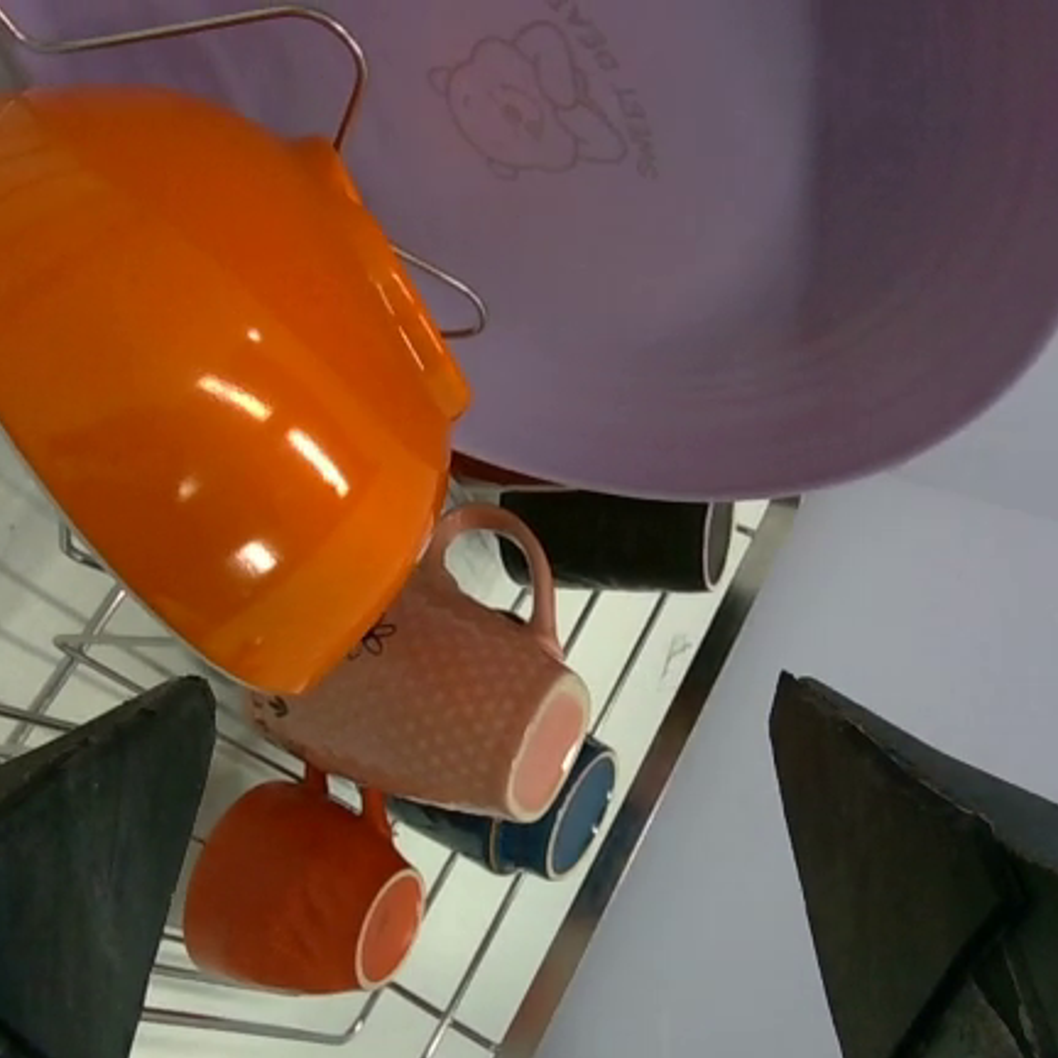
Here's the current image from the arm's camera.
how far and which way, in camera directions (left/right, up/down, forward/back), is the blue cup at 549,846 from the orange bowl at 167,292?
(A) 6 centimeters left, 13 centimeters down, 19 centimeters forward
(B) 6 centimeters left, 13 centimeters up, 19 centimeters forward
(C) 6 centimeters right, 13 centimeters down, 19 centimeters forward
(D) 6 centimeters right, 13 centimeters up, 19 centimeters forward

C

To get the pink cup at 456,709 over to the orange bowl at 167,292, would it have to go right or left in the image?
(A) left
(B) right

A

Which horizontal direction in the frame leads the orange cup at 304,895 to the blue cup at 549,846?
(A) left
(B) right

B

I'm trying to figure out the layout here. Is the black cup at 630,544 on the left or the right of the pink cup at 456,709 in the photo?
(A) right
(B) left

A

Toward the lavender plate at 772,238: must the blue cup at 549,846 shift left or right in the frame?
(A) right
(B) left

A

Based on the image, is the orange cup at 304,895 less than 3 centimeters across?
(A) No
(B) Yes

A

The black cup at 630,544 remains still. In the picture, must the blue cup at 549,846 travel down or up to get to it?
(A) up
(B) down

A

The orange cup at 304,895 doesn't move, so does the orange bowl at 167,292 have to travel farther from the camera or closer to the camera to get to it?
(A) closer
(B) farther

B

